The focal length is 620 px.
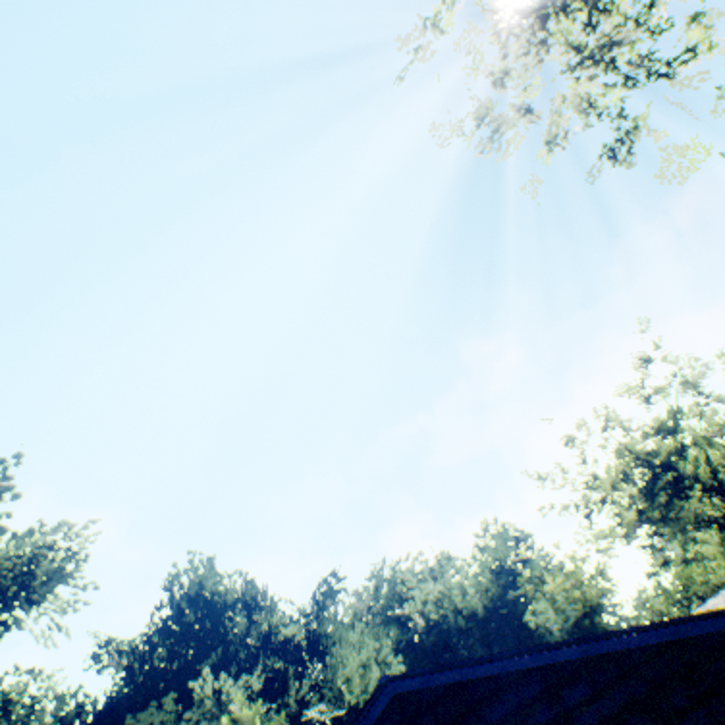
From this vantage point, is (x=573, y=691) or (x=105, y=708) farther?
(x=105, y=708)

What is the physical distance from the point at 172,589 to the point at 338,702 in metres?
14.8

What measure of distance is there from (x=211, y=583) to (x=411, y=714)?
1775 inches

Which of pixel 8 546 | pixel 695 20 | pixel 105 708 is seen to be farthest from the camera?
pixel 105 708

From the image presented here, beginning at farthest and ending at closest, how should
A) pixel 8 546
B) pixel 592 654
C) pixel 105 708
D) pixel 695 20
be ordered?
pixel 105 708 → pixel 8 546 → pixel 695 20 → pixel 592 654

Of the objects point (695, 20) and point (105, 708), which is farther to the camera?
point (105, 708)

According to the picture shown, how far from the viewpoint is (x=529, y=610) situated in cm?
8502

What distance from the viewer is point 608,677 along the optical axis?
8.52 m

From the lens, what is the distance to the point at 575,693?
28.1 feet

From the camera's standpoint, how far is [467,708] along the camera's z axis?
8803 mm

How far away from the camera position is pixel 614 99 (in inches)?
508

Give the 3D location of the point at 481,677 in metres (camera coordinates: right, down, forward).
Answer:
(1.46, 4.11, 8.91)

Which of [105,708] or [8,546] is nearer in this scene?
[8,546]

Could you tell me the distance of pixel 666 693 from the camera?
8294 millimetres

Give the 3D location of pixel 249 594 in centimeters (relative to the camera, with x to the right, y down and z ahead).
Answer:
(-932, 1788, 4948)

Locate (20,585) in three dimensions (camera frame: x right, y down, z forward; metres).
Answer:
(-16.05, 10.21, 27.83)

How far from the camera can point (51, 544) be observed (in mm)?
27533

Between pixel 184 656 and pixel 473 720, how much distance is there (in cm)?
4721

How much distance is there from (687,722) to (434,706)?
2925 mm

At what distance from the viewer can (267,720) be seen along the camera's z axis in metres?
38.6

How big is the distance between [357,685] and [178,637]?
582 inches

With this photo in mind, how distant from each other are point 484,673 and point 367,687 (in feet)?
129

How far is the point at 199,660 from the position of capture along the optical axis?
158ft
